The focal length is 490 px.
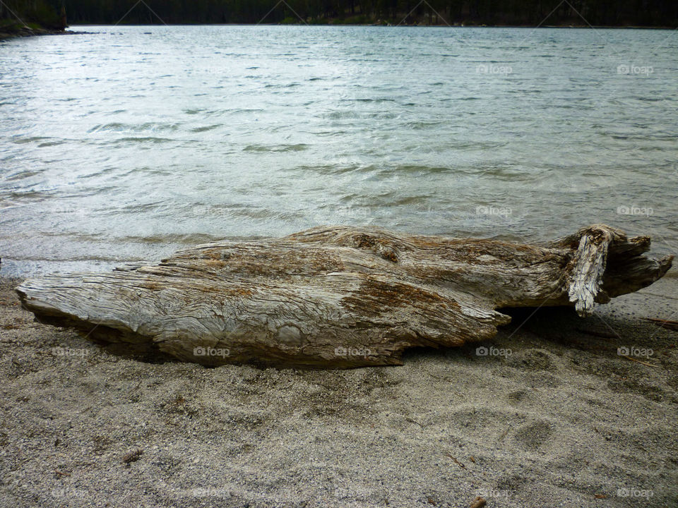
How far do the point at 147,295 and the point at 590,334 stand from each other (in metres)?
3.14

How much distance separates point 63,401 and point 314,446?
142 centimetres

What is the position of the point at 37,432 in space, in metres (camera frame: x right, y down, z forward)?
(-1.49, 0.88, 2.41)

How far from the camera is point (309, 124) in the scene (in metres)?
12.9

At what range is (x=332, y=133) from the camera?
38.8 feet

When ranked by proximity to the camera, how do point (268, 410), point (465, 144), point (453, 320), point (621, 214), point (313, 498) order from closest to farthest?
point (313, 498) → point (268, 410) → point (453, 320) → point (621, 214) → point (465, 144)

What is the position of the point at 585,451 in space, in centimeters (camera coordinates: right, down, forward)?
(118, 95, 233)

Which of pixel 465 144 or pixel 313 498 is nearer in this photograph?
pixel 313 498

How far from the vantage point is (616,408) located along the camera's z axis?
267cm

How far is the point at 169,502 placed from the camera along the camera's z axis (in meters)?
2.02

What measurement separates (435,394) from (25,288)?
2635mm

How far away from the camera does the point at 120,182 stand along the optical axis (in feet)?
25.9

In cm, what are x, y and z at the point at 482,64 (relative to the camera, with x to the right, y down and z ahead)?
(883, -1165, 2986)

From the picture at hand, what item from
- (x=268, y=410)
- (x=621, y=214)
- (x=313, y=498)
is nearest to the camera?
(x=313, y=498)

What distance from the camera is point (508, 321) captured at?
10.5 ft

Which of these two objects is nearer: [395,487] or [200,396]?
[395,487]

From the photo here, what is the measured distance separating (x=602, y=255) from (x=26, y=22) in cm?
8087

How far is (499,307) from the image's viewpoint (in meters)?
3.49

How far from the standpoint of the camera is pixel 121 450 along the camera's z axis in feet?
7.55

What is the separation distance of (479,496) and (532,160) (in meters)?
8.38

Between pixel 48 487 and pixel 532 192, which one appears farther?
pixel 532 192

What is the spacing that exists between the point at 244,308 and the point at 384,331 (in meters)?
0.90

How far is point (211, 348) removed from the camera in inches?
119
